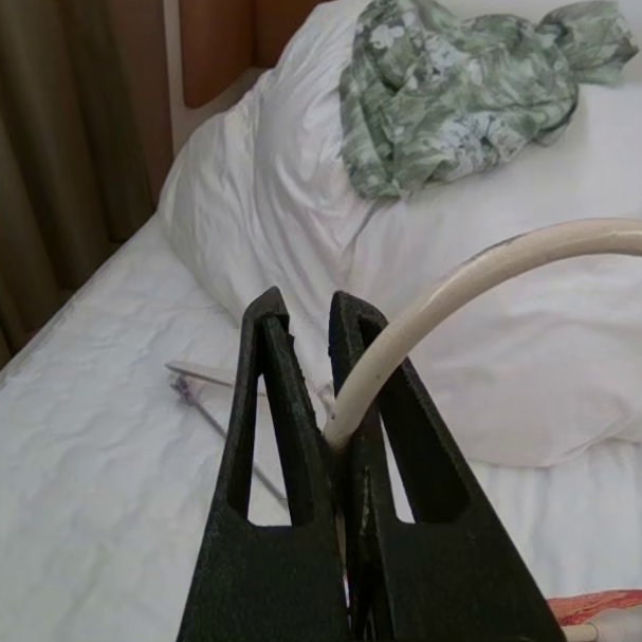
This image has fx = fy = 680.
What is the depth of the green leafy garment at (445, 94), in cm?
90.7
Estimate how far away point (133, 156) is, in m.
2.097
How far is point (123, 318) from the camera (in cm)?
122.3
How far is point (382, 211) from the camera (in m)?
0.939
